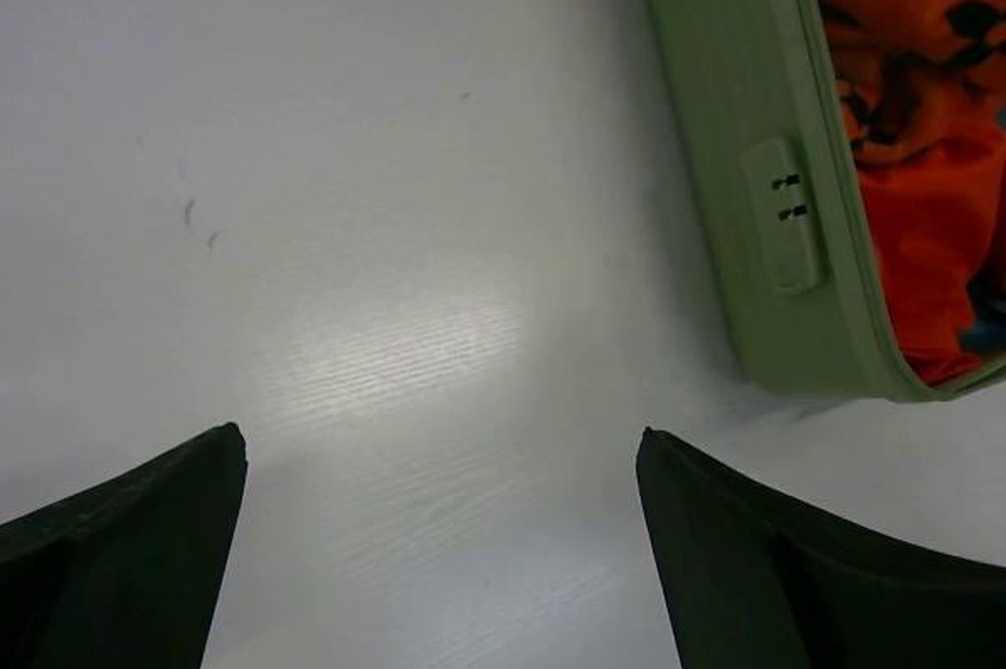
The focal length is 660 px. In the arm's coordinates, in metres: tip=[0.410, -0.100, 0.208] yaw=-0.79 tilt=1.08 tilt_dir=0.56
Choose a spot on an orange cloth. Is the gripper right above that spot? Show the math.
Orange cloth: pixel (914, 24)
Where the gripper would land: (305, 460)
Error right in the picture ~ 0.268 m
Error up in the picture ~ 0.214 m
Picture right, in the arm's axes = (cos(yaw), sin(yaw)) = (cos(-0.79), sin(-0.79)) = (0.704, -0.710)
Picture up, in the arm's axes = (-sin(yaw), cos(yaw)) = (0.710, 0.704)
Move = error right * picture right + error up * picture up = 0.268 * (0.704, -0.710) + 0.214 * (0.710, 0.704) = (0.341, -0.040) m
Target = tip + move = (0.410, -0.100) + (0.341, -0.040) = (0.751, -0.140) m
Length of the move = sqrt(0.341**2 + (-0.040)**2) = 0.343 m
Lined up (within 0.02 m)? 0.343 >= 0.02, so no
